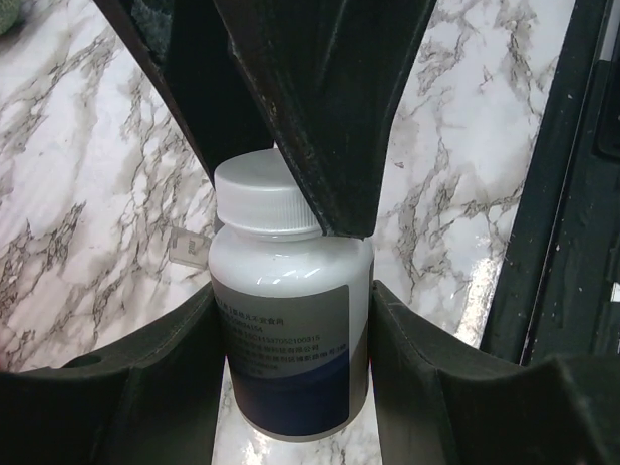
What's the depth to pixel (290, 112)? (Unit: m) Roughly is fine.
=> 0.08
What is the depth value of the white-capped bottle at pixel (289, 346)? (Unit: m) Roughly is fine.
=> 0.11
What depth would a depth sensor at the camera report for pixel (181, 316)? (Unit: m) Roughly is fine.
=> 0.11
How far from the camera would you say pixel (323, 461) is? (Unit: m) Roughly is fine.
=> 0.28
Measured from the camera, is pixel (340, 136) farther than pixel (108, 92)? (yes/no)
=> no
